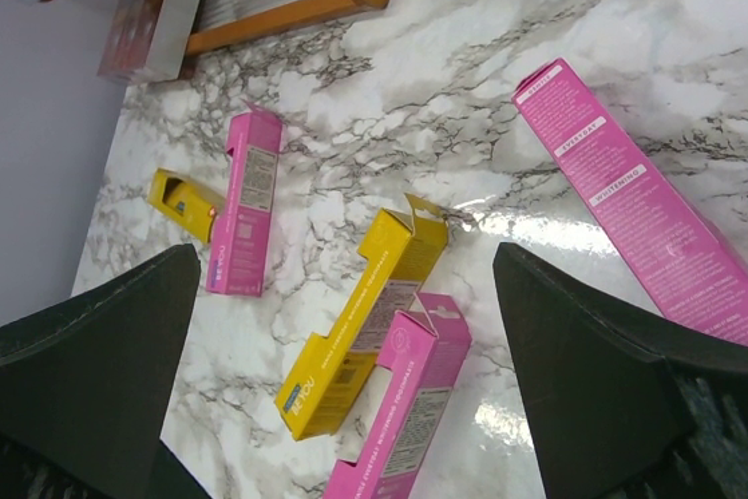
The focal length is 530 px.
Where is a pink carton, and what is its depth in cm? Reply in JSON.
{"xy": [699, 282], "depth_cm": 19.9}
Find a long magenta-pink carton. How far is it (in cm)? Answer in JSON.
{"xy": [241, 230], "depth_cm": 44.3}
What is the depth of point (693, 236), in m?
0.204
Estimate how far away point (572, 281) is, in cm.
10.9
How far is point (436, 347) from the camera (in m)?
0.279
